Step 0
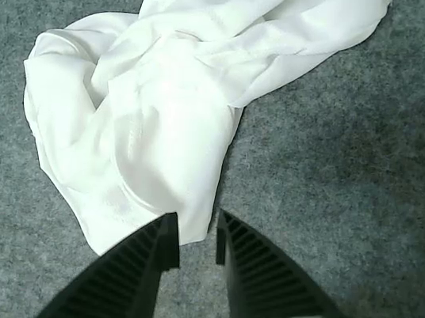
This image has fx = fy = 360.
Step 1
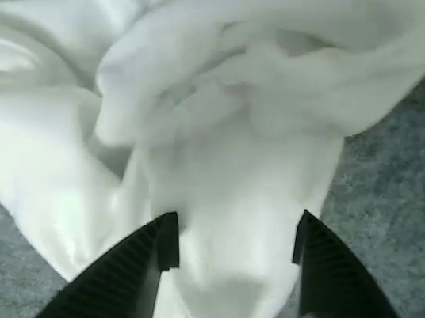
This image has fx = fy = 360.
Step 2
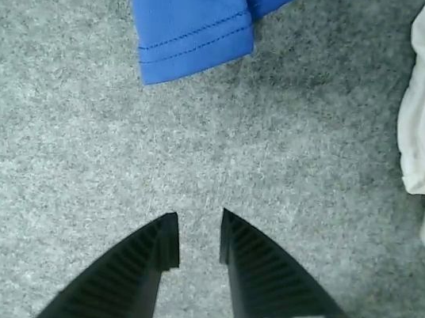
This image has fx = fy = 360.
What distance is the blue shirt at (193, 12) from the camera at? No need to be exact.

16 centimeters

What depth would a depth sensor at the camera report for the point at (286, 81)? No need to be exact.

19 centimeters

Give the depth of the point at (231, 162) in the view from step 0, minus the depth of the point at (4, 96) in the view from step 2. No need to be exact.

5 centimeters

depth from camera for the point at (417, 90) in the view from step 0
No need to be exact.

23 centimeters

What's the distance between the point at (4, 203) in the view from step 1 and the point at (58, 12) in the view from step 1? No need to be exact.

7 centimeters

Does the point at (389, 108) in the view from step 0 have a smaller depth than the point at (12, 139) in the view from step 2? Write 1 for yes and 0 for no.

0

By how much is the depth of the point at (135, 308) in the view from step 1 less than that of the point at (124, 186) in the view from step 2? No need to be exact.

12 centimeters

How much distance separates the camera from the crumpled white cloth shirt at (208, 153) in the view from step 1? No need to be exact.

12 centimeters

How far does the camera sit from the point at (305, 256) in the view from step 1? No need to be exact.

10 centimeters

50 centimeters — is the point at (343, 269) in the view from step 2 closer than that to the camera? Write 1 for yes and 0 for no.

1

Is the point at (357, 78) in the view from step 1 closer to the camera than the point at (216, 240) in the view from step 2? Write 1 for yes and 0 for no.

1

